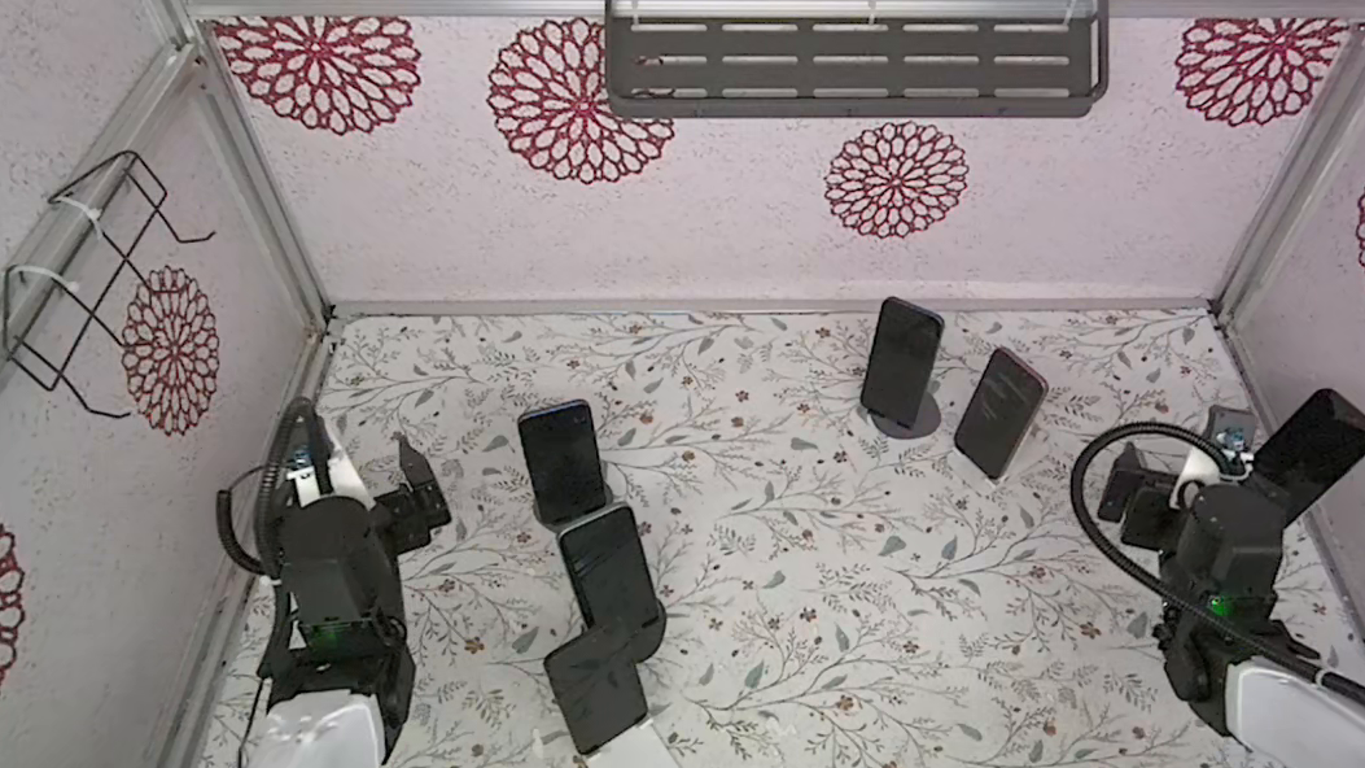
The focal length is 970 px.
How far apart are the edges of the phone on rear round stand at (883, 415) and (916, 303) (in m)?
0.154
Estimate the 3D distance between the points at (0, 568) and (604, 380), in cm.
60.6
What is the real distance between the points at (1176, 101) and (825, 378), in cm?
49.6
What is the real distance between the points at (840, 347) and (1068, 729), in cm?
51.5
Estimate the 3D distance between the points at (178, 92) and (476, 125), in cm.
28.9
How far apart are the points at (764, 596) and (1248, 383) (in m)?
0.712
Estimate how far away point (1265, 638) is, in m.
0.676
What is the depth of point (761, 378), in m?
1.167
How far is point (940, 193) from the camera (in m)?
1.164
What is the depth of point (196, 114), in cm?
102.6
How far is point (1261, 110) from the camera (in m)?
1.077
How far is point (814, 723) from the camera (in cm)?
90.1
